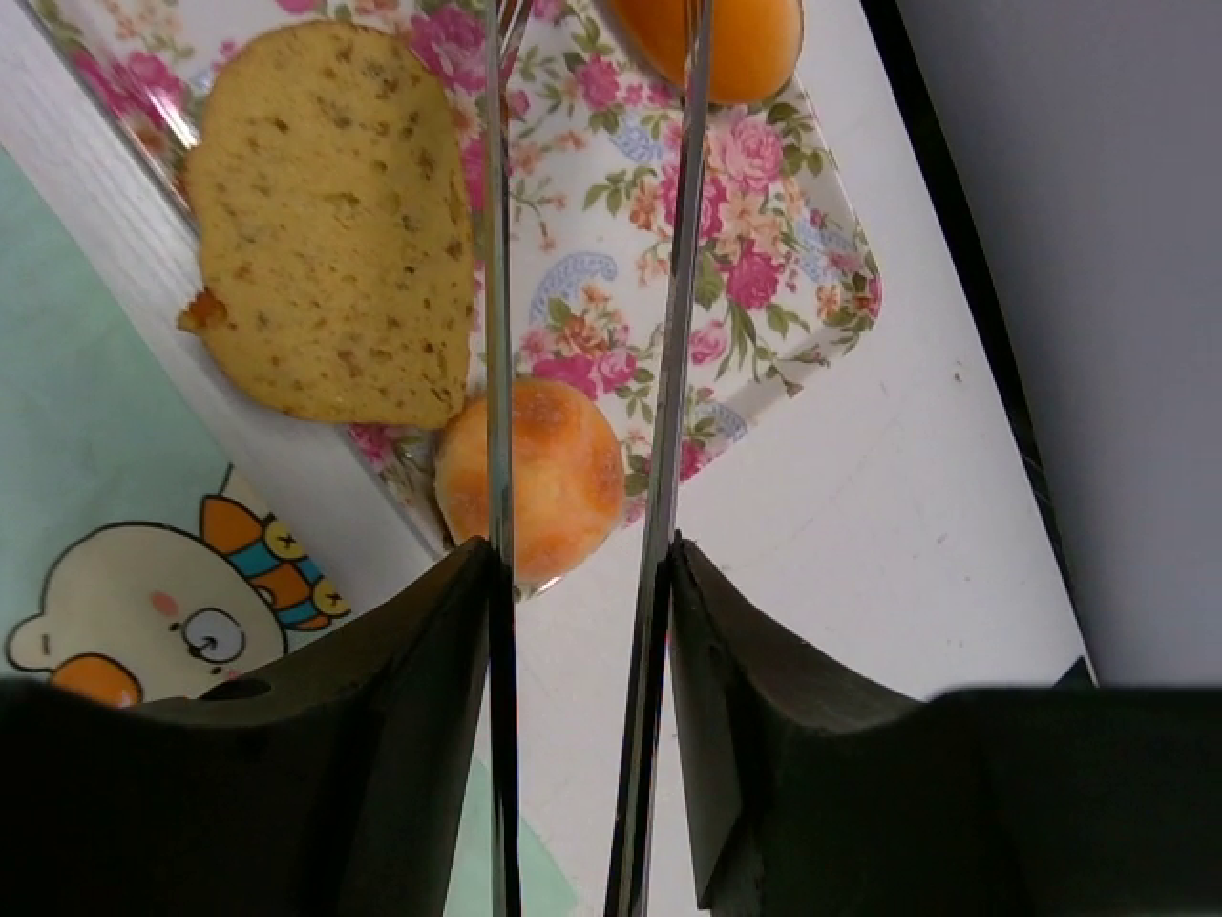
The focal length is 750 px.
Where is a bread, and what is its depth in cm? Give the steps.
Location: (325, 170)
Opposite edges: (197, 218), (470, 228)
Span in pixels = √((470 − 197)² + (228 − 218)²) = 273 px
True span ≈ 7.4 cm
Depth = focal length × true span ÷ span in pixels = 750 × 7.4 ÷ 273 = 20.3 cm
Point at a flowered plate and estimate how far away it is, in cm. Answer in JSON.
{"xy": [787, 291], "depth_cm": 31.2}
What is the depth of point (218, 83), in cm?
18.9
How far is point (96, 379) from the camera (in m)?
0.215
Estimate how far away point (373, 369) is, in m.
0.213
